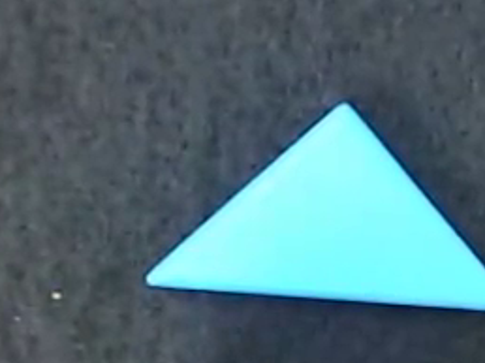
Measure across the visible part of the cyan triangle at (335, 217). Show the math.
Actual size ~ 2.4 cm
Endpoints: (330, 298), (343, 104)
Size in pixels = sqrt((343 - 330)**2 + (298 - 104)**2) = 194 px
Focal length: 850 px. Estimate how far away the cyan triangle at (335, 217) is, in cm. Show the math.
Distance from the camera = focal length * actual size / size in pixels = 850 * 2.4 / 194 = 10.5 cm
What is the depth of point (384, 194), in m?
0.107
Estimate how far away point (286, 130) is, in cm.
11.4
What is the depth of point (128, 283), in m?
0.120
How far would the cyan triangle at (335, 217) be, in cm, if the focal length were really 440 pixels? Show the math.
Distance from the camera = focal length * actual size / size in pixels = 440 * 2.4 / 194 = 5.4 cm
